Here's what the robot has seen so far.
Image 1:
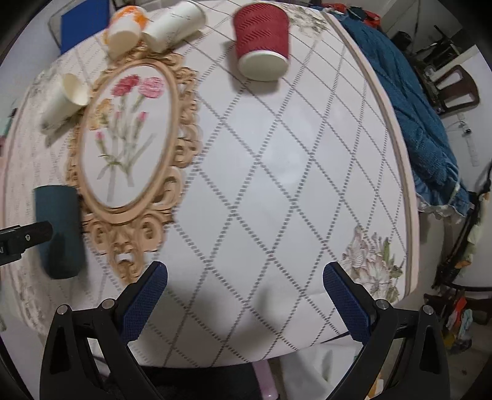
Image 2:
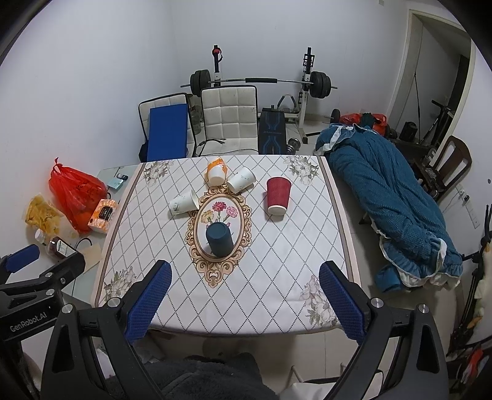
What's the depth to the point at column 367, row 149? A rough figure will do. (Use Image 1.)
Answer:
around 9 in
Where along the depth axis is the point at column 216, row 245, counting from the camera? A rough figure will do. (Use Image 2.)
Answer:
around 21 in
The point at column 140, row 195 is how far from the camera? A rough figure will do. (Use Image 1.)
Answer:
around 7 in
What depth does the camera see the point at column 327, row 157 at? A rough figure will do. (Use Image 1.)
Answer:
around 8 in
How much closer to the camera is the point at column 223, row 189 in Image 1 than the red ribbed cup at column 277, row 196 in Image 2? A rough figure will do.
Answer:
17 in
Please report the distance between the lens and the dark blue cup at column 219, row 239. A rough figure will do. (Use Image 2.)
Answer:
around 20 in
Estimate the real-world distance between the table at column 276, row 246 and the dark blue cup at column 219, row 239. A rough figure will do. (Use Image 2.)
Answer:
around 8 in
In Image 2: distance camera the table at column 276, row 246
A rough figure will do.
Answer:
around 24 in
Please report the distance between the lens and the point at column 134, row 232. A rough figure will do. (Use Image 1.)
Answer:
around 7 in
